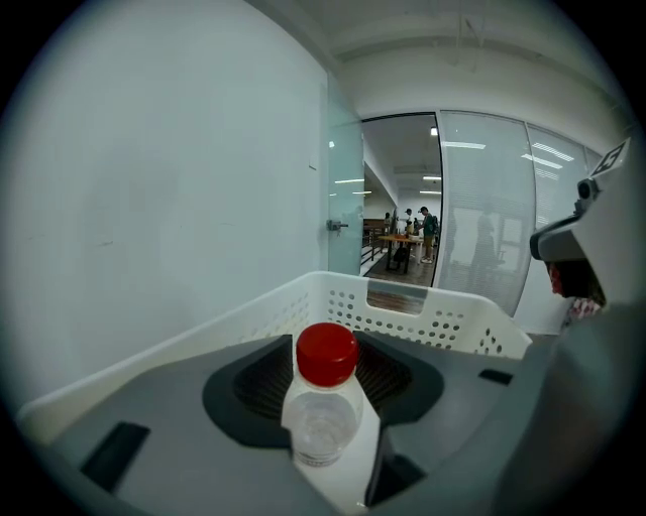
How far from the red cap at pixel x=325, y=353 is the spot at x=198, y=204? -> 614 mm.
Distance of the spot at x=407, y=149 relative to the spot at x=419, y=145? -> 265 mm.
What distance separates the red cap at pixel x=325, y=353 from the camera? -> 78 mm.
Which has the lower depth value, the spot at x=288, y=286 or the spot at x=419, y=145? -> The spot at x=288, y=286.
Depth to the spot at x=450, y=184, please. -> 1183 mm.
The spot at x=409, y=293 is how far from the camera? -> 186 mm.
